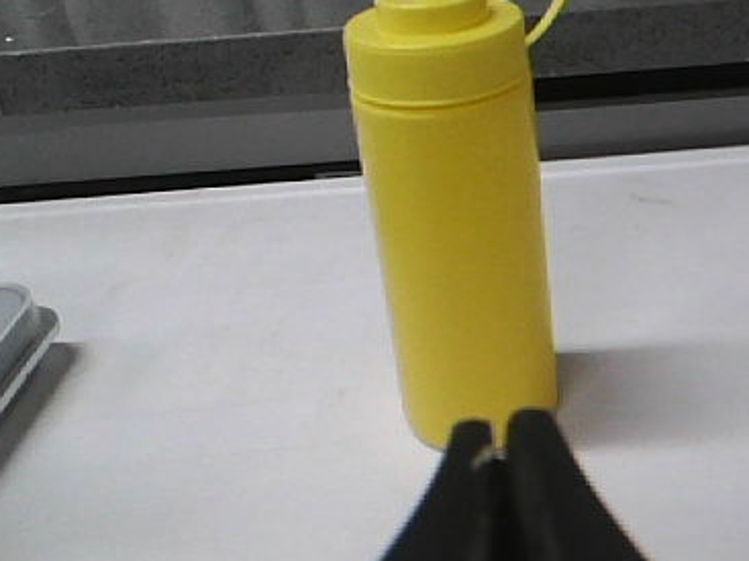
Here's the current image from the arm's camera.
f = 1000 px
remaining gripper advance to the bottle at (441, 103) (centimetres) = 22.1
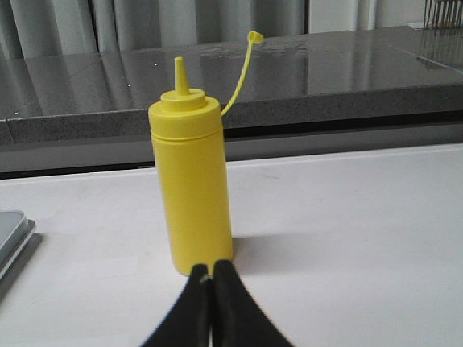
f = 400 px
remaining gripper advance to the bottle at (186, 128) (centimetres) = 21.9
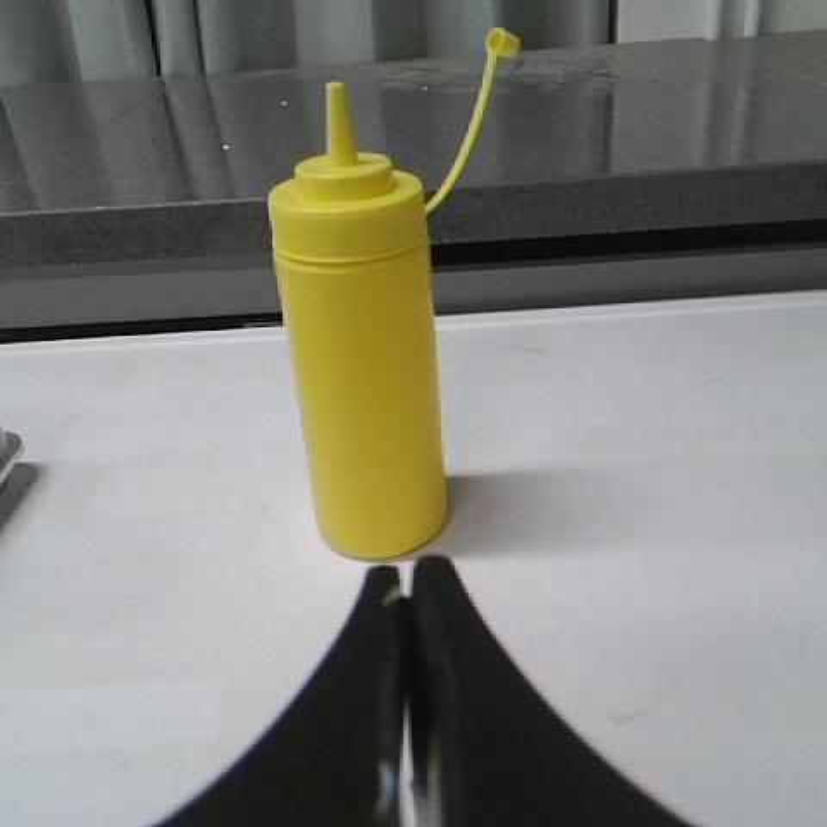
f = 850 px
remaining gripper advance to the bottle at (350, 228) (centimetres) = 22.2
